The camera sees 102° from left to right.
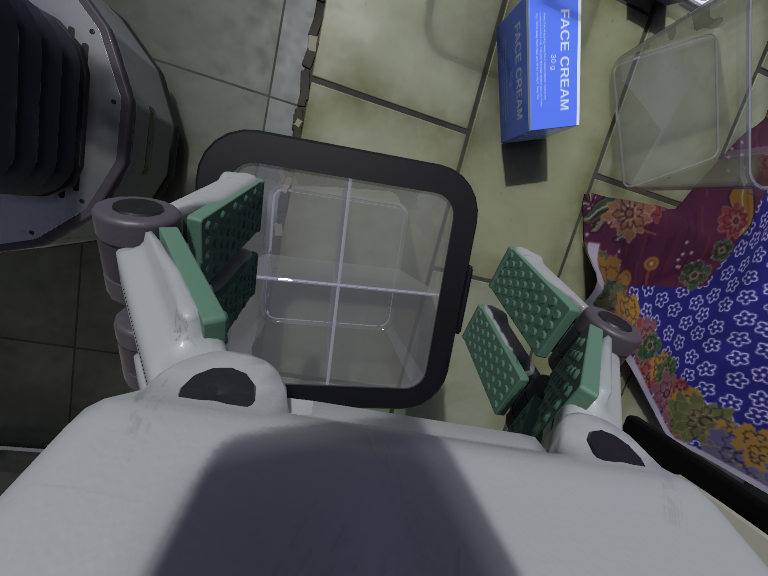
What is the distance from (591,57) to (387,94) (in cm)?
18.1

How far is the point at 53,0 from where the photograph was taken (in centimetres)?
52.9

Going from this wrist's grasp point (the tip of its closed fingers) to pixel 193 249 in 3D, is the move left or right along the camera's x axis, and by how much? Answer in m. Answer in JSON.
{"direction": "left", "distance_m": 0.045}

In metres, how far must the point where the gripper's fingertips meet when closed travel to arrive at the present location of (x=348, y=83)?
0.189

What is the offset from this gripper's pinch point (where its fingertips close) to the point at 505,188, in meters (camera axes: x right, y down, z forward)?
(0.111, -0.084, 0.150)

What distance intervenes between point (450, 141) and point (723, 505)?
0.330 m

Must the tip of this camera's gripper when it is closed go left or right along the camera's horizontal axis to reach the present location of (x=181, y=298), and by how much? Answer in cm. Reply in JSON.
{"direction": "left", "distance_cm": 3.0}

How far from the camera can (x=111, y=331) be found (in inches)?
35.31

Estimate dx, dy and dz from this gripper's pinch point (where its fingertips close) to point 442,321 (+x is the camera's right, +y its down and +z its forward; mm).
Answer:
(36, 24, 52)

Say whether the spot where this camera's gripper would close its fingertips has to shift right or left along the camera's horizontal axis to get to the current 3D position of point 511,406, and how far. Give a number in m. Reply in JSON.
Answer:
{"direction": "right", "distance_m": 0.051}

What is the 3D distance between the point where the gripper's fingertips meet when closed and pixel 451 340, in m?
0.079

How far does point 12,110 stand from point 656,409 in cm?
92.8

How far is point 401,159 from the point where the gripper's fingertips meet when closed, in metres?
0.067

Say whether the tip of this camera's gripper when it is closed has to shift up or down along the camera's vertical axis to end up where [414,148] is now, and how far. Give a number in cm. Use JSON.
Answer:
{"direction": "up", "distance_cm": 11.0}

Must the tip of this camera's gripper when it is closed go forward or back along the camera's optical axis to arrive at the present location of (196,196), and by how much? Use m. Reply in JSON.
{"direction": "back", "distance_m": 0.045}

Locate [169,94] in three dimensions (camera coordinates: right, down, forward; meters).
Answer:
(-0.511, -0.461, 0.743)

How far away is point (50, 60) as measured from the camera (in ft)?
1.608

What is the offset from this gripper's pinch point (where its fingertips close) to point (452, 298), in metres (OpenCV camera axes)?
(0.042, 0.011, 0.050)

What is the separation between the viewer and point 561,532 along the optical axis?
0.032 meters

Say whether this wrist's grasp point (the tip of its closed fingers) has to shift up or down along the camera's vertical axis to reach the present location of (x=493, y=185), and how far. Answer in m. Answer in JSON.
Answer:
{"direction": "up", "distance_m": 0.086}
